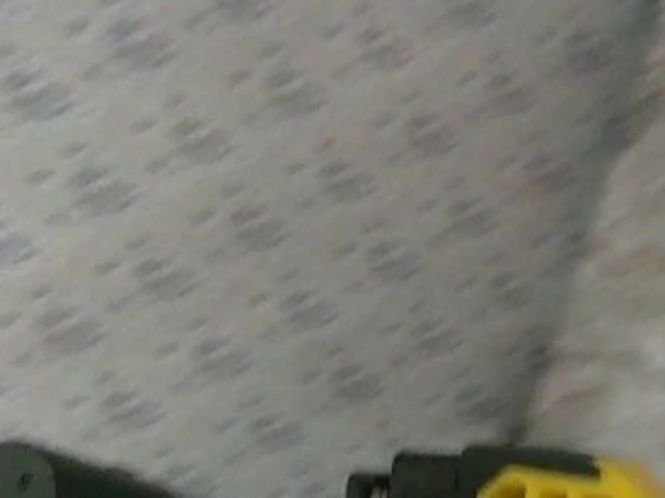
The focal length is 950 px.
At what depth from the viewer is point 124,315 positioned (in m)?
0.77

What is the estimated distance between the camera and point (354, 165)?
0.81 meters

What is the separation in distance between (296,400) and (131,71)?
0.31m

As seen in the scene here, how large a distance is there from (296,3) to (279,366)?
30.5cm

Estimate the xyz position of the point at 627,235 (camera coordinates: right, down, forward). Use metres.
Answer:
(0.254, -0.011, 0.806)

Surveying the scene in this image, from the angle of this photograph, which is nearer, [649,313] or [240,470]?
[649,313]

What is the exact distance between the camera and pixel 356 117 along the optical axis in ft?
2.65

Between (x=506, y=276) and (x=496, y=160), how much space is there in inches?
4.39

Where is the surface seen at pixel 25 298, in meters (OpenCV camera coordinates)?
(-0.239, 0.039, 0.743)

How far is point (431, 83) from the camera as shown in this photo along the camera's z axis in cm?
82.5

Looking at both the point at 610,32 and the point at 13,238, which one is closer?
the point at 13,238

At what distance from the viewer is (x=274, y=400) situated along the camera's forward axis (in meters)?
0.83

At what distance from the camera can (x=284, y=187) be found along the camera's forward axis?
796mm

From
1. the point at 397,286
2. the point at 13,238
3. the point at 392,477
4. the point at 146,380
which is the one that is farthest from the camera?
the point at 397,286

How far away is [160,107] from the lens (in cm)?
74.9

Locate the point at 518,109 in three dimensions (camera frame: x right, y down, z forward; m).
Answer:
(0.169, -0.125, 0.859)

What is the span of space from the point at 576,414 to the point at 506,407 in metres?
0.11

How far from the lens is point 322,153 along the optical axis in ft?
2.63

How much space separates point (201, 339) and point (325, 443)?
0.512 ft

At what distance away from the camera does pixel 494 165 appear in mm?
862

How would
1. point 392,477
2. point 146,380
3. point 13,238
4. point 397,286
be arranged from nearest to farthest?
point 392,477
point 13,238
point 146,380
point 397,286
